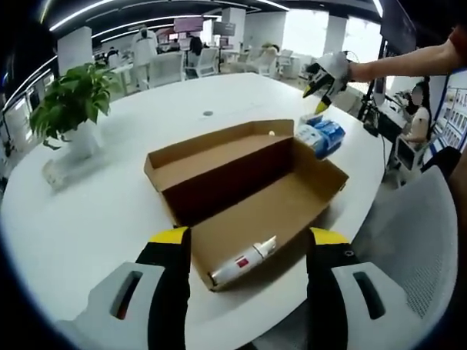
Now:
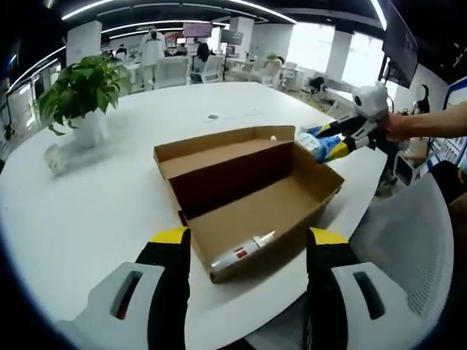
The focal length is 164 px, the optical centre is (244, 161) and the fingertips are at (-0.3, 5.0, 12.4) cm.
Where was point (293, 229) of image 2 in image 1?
[297, 235]
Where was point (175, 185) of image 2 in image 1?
[169, 197]
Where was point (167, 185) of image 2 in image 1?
[161, 197]
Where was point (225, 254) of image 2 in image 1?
[225, 263]
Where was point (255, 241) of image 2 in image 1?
[256, 248]
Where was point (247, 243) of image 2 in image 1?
[248, 251]
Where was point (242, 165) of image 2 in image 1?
[239, 167]
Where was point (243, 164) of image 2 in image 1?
[240, 166]
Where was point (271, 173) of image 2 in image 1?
[272, 171]
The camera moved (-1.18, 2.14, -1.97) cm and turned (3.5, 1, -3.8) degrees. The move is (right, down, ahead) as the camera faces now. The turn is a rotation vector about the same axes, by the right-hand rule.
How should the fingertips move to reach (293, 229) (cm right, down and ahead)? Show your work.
Same point in image 1: (297, 235)
Lens distortion: too large to triangulate
Depth by eye ≈ 22.1 cm
Right of the camera ≈ 7.3 cm
Down from the camera ≈ 10.1 cm
From the fingertips = (right, down, depth) - fingertips = (7.3, 10.1, 22.1) - (-0.3, 5.0, 12.4) = (7.6, 5.1, 9.7) cm
Between the fingers? no
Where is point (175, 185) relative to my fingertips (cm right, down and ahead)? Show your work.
Same point in image 1: (169, 197)
Lens distortion: small
Without the rotation = (169, 197) rotated by (-3.5, -1, 3.8) degrees = (162, 203)
Disparity in y = 203 - 185 = 18 px
Pixels from centre = 203 - 161 = 42 px
Depth = (focal length × move down - pixels from centre × move ahead) / disparity = (164 × 2.14 - 42 × (-1.97)) / 18 = (350.96 - (-82.74)) / 18 = 433.7 / 18 = 24.1 cm
Right of the camera ≈ -10.9 cm
Down from the camera ≈ 3.8 cm
From the fingertips = (right, down, depth) - fingertips = (-10.9, 3.8, 24.1) - (-0.3, 5.0, 12.4) = (-10.6, -1.2, 11.7) cm
Between the fingers? no
